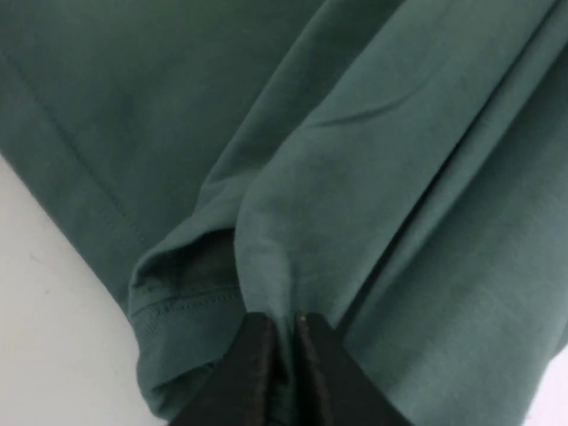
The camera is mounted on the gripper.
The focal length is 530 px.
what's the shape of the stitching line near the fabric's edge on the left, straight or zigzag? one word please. straight
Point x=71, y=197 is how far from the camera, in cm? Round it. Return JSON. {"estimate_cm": 19}
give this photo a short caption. rumpled green fabric on a pale surface
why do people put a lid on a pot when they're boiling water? it traps the heat so the water boils faster.
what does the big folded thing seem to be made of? soft woven or knit cloth
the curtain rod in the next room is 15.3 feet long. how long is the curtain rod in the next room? it's 15.3 feet long.
